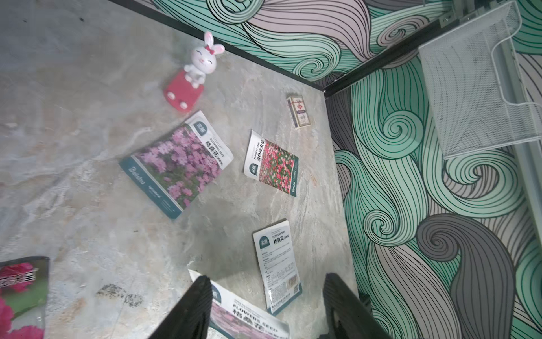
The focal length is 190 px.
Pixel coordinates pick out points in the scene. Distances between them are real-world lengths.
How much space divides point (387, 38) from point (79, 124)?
2.414 feet

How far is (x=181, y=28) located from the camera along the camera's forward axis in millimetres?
393

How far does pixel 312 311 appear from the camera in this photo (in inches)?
19.14

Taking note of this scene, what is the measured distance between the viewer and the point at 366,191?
2.195ft

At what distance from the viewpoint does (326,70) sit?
64.5 centimetres

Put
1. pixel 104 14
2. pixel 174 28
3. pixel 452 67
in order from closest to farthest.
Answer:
pixel 104 14
pixel 174 28
pixel 452 67

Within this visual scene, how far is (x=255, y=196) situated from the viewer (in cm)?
43.1

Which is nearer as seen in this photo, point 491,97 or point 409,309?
point 491,97

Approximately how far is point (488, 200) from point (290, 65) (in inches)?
24.04

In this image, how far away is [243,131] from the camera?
44.0 centimetres

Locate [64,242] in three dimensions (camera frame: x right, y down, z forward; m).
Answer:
(-0.253, 0.081, 0.236)

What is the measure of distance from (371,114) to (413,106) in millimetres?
115

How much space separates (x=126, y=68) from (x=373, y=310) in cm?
93.2

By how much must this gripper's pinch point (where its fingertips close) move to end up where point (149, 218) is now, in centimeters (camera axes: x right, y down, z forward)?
(-18.4, 1.6, 20.1)

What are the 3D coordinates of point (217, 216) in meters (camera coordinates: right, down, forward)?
(-0.095, 0.079, 0.366)

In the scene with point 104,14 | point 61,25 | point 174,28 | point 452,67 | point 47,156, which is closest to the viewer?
point 47,156

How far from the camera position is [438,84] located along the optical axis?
1.483 ft

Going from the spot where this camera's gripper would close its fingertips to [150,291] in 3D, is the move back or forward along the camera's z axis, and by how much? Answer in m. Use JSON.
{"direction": "forward", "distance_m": 0.184}

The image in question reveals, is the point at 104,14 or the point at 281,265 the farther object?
the point at 281,265

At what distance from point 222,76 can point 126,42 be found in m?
0.173

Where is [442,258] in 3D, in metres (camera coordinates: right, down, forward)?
(0.486, 0.222, 0.526)

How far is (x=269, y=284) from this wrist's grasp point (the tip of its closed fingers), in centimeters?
36.3

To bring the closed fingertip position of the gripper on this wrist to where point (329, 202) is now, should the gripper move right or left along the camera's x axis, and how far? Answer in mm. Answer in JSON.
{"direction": "right", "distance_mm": 201}

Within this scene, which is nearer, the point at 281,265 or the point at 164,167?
the point at 164,167

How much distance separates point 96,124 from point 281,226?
388mm

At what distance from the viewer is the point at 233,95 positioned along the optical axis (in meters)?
0.437

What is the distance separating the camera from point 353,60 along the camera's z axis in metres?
0.620
